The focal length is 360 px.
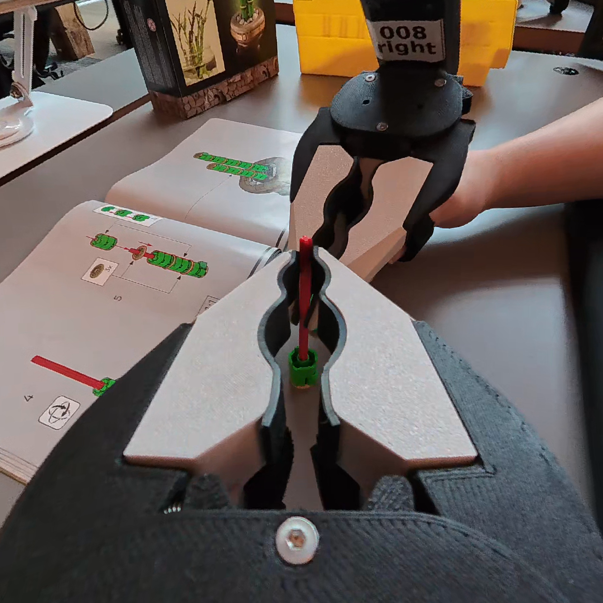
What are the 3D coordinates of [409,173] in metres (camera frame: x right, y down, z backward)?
(0.055, -0.065, -0.180)

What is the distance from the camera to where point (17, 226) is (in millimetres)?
311

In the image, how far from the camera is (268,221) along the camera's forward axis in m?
0.305

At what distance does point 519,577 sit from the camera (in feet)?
0.156

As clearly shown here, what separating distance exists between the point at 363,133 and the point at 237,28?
1.205 feet

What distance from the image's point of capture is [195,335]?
3.66 inches

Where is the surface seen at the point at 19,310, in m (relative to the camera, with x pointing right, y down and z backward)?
(-0.191, 0.006, -0.251)

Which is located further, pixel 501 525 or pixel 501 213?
pixel 501 213

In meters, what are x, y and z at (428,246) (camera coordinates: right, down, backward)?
(0.103, -0.046, -0.291)

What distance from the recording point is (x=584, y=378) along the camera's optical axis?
21.2 cm

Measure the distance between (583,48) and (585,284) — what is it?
0.548m

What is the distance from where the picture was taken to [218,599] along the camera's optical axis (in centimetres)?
4.7

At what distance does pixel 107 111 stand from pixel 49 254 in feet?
0.875

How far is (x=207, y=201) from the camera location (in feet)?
1.069

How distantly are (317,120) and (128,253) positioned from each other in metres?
0.169

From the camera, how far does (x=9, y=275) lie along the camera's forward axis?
272 millimetres

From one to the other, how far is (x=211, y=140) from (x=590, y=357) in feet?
1.310

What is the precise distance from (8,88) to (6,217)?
6.649ft

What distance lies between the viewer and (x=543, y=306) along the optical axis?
0.821ft
